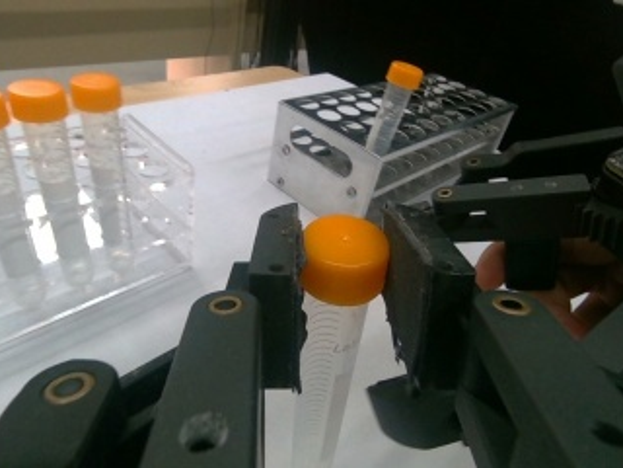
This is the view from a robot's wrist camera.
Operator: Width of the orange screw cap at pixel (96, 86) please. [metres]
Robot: 0.020 metres
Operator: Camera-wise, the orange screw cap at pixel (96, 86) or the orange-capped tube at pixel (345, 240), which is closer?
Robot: The orange-capped tube is nearer.
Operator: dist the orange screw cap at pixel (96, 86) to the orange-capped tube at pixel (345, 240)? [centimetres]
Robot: 13.8 centimetres
